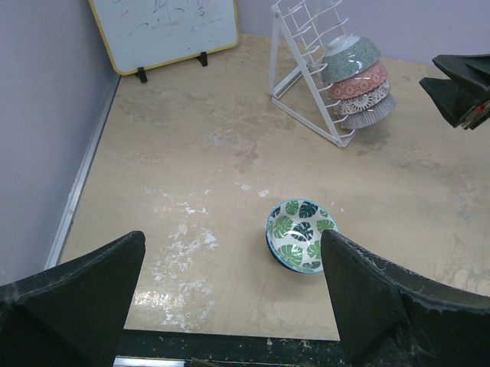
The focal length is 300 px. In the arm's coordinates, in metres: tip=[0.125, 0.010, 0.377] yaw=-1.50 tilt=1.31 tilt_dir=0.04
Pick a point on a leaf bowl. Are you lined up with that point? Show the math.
Leaf bowl: at (300, 235)
Where the gripper would land, going straight down: (210, 306)
Offset right in the picture ≈ 0.149 m
Offset up in the picture ≈ 0.116 m
Picture right, in the arm's axes = (cos(yaw), sin(yaw)) = (cos(-1.50), sin(-1.50)) = (0.071, -0.997)
Picture up, in the arm's axes = (-sin(yaw), cos(yaw)) = (0.997, 0.071)
Move = offset right · picture right + offset up · picture up = 0.149 · (0.071, -0.997) + 0.116 · (0.997, 0.071) = (0.126, -0.140) m
Goal = tip + move = (0.125, 0.010) + (0.126, -0.140) = (0.251, -0.130) m
Distance to move = √(0.126² + (-0.140)²) = 0.188 m
Lined up (within 0.02 m)? 0.188 ≥ 0.02, so no
